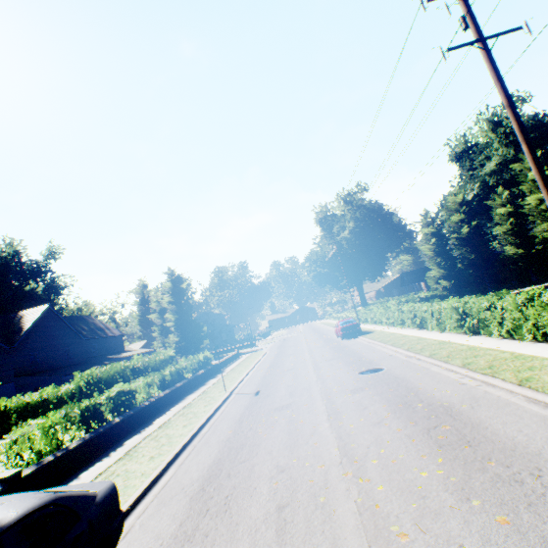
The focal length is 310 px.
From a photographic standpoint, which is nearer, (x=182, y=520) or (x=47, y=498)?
(x=47, y=498)

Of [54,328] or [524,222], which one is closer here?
[54,328]

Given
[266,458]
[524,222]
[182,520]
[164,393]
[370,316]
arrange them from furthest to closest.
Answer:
[524,222]
[370,316]
[164,393]
[266,458]
[182,520]

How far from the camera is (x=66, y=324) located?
124 feet

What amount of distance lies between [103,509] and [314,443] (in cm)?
457

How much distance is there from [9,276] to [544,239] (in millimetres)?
77259

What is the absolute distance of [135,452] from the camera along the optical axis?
977 centimetres

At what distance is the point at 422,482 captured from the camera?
5059 mm

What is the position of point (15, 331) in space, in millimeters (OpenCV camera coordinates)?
(-27046, 6046, 31729)

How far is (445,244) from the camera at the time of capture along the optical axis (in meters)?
40.6

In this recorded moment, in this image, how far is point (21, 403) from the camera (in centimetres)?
2128

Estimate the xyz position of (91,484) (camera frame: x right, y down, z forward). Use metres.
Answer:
(-2.91, 3.35, 4.94)

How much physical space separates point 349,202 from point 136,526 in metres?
53.6

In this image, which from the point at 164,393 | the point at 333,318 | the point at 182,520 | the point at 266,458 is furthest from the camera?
the point at 333,318

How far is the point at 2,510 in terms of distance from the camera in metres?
3.53

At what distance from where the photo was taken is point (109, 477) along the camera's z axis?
8.13 meters

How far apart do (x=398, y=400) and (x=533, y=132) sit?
6125 cm

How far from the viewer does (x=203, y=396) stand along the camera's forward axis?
16.6m

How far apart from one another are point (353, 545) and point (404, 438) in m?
3.08

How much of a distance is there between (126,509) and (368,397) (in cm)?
701

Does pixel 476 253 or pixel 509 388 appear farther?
pixel 476 253

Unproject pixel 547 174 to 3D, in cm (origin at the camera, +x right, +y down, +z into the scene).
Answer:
(3383, -1230, 4018)

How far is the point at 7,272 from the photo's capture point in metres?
45.8
